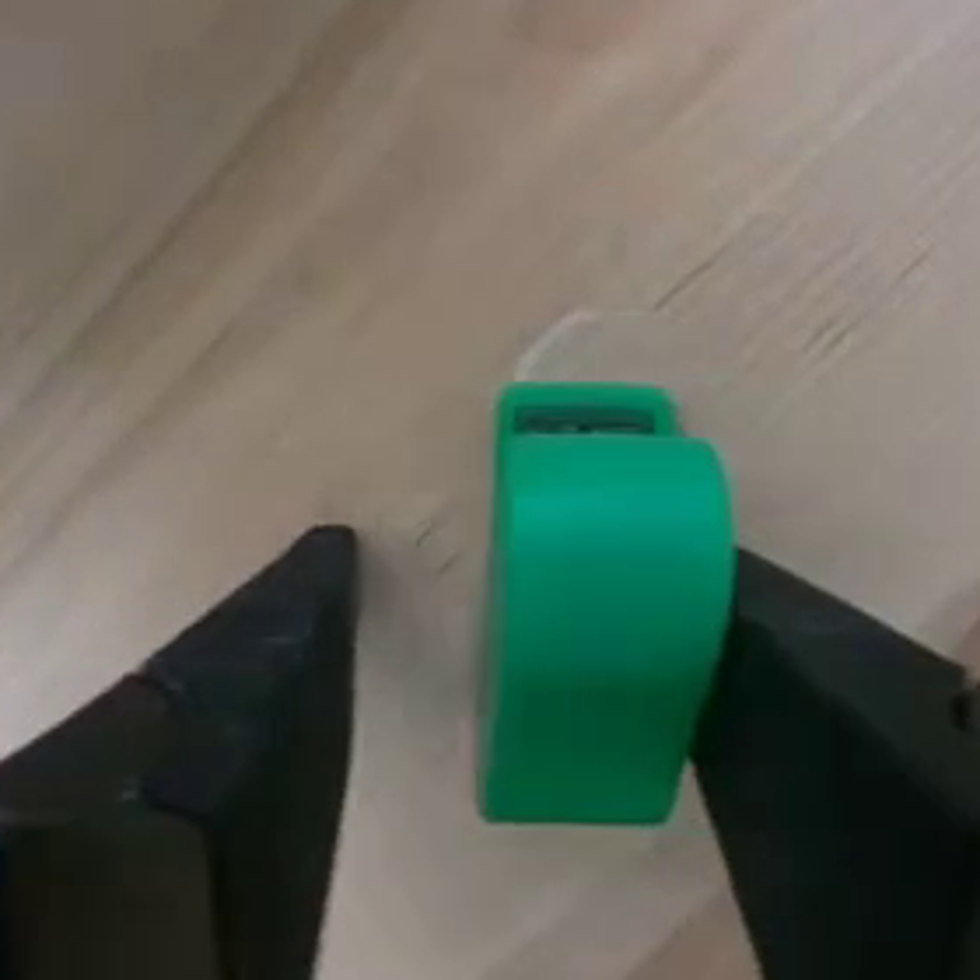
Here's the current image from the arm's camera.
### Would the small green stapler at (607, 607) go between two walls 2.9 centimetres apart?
Yes

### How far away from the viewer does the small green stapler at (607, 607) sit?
3.1 inches

